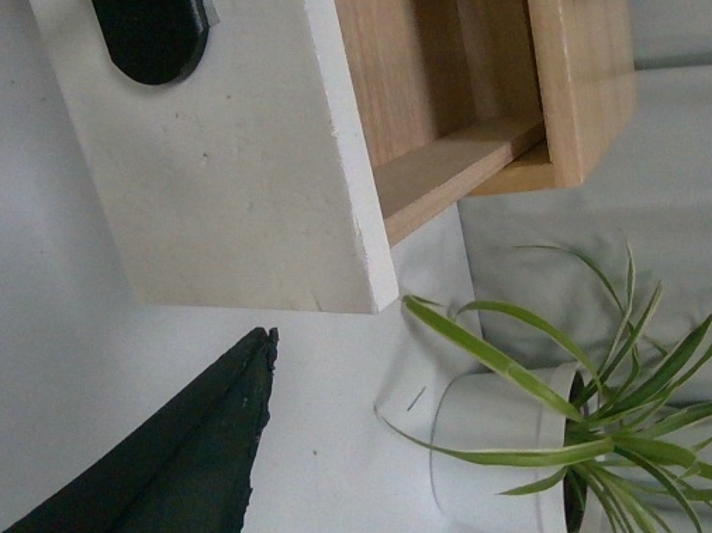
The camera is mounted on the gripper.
How far away is the potted plant from the hand's fingertips? Roughly is fine.
42 cm
